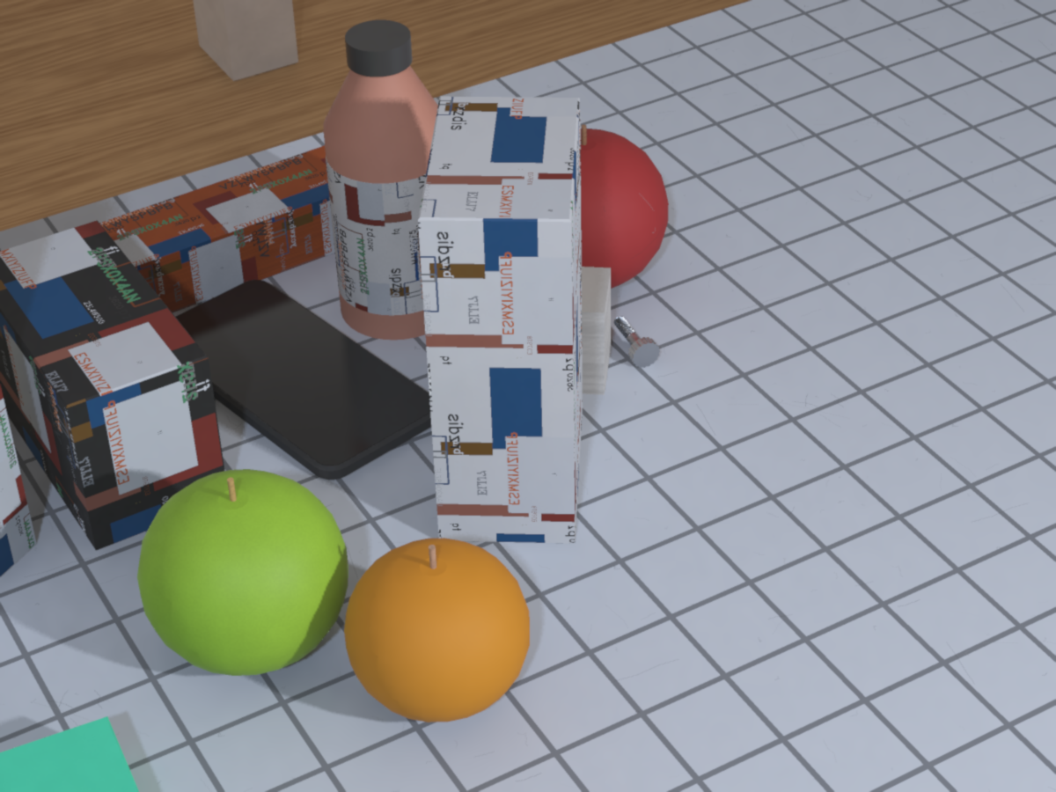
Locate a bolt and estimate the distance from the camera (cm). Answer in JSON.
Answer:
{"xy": [640, 347], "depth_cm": 98.5}

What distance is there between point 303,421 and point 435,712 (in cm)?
20.8

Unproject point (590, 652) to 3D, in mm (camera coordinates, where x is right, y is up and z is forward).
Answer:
(25, -104, 845)

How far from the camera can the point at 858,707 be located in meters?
0.82

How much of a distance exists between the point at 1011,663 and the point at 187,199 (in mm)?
475

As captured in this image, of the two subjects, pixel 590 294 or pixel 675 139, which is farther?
pixel 675 139

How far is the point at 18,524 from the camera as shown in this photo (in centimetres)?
88.8

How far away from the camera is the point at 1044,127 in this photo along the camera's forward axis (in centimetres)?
115.8

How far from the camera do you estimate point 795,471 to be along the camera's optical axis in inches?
36.67

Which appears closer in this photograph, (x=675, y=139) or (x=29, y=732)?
(x=29, y=732)

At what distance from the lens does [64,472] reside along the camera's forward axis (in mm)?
900

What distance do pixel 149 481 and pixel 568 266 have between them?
8.57 inches

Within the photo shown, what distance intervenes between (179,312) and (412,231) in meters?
0.14

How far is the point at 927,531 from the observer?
0.90 m

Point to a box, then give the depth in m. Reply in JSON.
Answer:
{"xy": [103, 382], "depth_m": 0.862}

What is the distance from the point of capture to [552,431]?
0.86 meters

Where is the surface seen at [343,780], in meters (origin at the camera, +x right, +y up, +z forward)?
(-0.071, -0.147, 0.795)

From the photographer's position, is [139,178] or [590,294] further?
[139,178]

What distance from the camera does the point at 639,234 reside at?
1.00 metres
